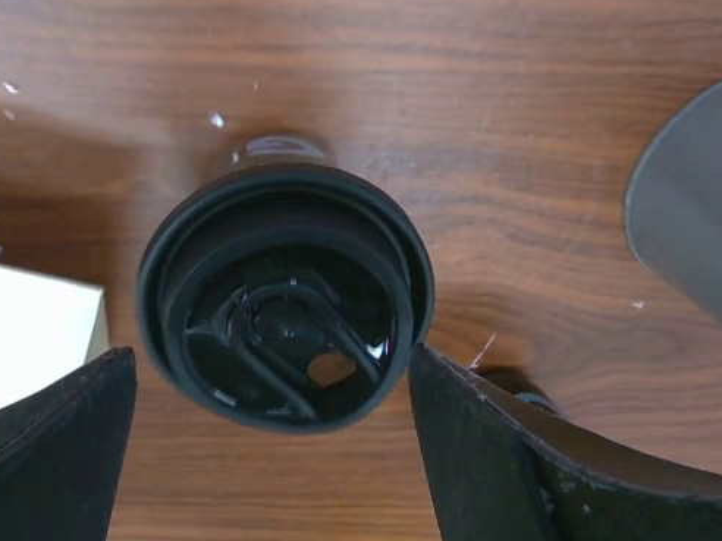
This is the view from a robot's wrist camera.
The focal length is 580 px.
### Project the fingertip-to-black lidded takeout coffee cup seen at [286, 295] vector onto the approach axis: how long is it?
0.7 inches

